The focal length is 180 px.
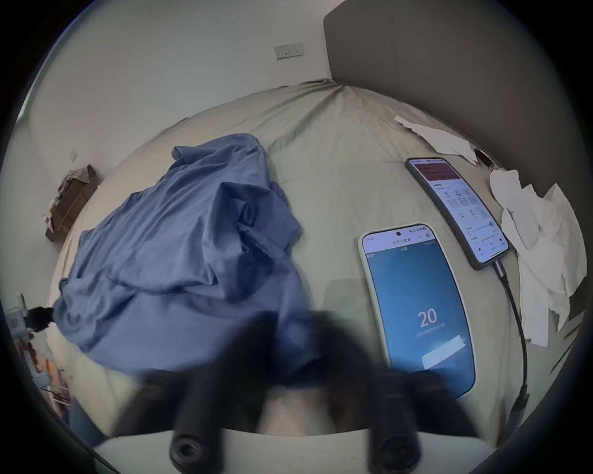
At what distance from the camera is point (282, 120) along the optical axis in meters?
0.338

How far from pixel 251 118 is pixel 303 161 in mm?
321

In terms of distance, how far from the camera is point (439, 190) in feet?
0.486

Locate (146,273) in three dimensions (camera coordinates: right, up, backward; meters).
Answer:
(-0.161, -0.039, -0.141)

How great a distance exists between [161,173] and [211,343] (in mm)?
407

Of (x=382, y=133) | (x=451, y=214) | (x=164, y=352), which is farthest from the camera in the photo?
(x=382, y=133)

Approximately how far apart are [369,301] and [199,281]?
0.128 metres

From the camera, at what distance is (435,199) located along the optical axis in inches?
5.71

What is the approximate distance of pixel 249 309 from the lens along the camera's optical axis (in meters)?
0.114

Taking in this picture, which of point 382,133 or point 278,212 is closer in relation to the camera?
point 278,212

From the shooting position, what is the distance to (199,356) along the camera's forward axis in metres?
0.095

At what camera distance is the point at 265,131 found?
0.308 m

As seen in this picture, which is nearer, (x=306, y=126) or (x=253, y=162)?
(x=253, y=162)

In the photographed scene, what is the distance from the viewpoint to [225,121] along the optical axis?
1.501ft

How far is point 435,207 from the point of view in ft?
0.465

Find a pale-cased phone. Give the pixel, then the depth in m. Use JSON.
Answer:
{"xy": [416, 308], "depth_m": 0.095}

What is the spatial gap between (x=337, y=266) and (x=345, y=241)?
2.3cm

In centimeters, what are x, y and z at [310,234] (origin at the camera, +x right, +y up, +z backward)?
(1.2, 0.2, -14.7)
